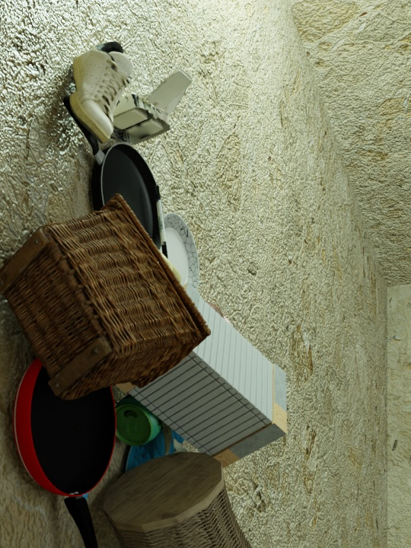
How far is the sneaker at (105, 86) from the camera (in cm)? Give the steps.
Opposite edges: (117, 42), (89, 130)
Real size parallel to the image plane: about 15.2 cm
Size in pixels = sqrt((117 - 89)^2 + (130 - 42)^2) = 92 px
Focal length: about 700 px
Depth = focal length * real size / size in pixels = 700 * 15.2 / 92 = 115.7 cm
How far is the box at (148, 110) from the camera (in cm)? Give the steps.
Opposite edges: (113, 118), (190, 83)
Real size parallel to the image plane: about 15.3 cm
Size in pixels = sqrt((190 - 113)^2 + (118 - 83)^2) = 85 px
Depth = focal length * real size / size in pixels = 700 * 15.3 / 85 = 126.0 cm
